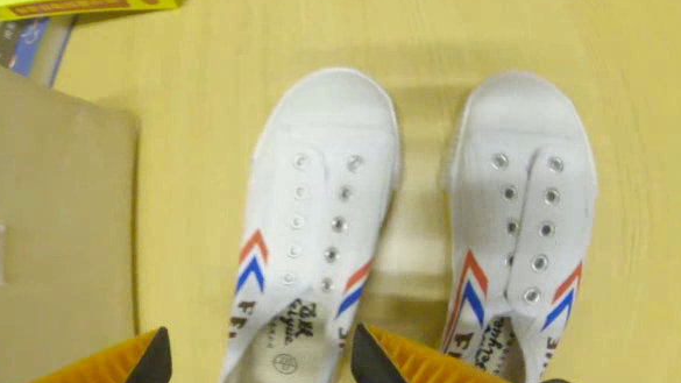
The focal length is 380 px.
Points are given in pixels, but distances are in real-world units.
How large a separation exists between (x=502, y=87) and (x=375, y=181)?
95mm

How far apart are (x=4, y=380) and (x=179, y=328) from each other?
155mm

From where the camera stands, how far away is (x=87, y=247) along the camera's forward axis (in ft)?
0.724

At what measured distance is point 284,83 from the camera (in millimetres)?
271

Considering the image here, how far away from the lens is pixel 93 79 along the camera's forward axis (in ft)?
1.015

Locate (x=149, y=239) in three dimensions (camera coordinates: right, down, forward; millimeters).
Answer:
(-156, 48, 280)

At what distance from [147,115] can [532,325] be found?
34.0 centimetres

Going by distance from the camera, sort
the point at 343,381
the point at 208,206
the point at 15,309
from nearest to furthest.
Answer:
the point at 15,309
the point at 343,381
the point at 208,206

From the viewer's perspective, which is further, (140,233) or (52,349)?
(140,233)

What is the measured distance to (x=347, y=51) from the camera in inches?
10.38

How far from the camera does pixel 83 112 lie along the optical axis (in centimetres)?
21.7

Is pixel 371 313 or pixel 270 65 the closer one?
pixel 371 313

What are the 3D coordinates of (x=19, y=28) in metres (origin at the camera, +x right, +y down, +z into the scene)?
(-0.380, -0.229, 0.286)

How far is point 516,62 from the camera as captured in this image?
9.19 inches

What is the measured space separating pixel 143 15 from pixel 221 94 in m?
0.157

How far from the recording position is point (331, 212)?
0.194 meters

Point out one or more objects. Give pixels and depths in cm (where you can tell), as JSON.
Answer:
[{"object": "tan cardboard storage box", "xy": [36, 220], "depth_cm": 17.7}, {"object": "round pale wooden table", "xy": [665, 127]}]

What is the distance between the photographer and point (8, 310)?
145 millimetres
